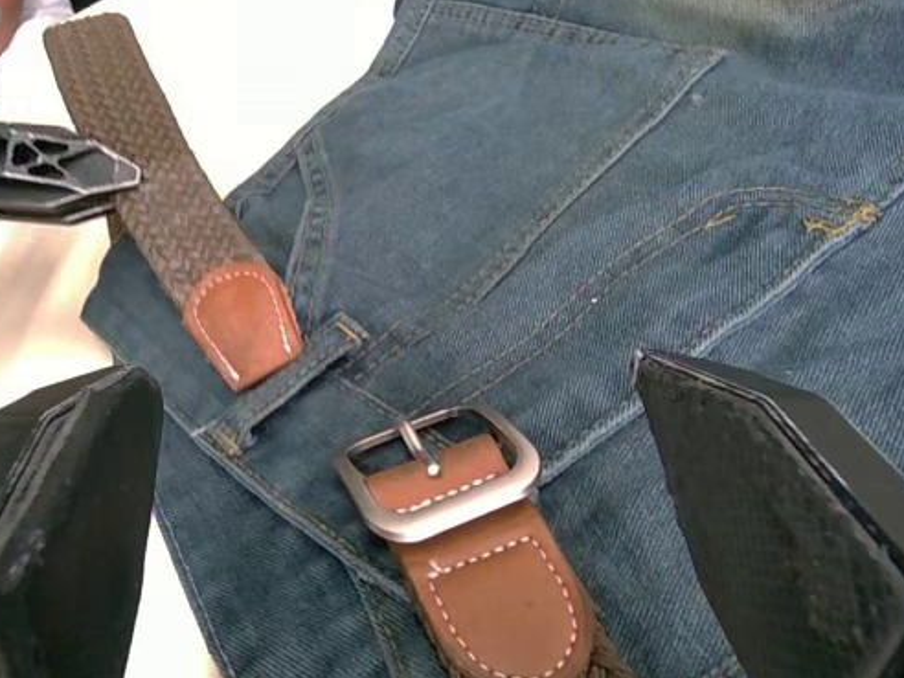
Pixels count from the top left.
Prompt: If the two objects were slid sideways until they lined up along the camera's line of sight, which would block the other from view, the buckle @ <451, 513> or the strap @ <234, 302>?
A. the strap
B. the buckle
Response: B

Prompt: If the image were spun half a turn in its own plane, would the strap @ <234, 302> lie to the right or left of the buckle @ <451, 513>?
A. right
B. left
Response: A

Prompt: Taking image rows numbered from the bottom, is the row of the buckle @ <451, 513> minus the row of the strap @ <234, 302> positive or negative?
A. positive
B. negative
Response: B

Prompt: If the strap @ <234, 302> were pushed sideways until it fit snugly against the buckle @ <451, 513>, which way would it travel in the photo, right or left?
A. left
B. right
Response: B

Prompt: Taking the top-left corner as the origin, which would have the maximum y pixel coordinate, the buckle @ <451, 513> or the strap @ <234, 302>?
A. the buckle
B. the strap
Response: A

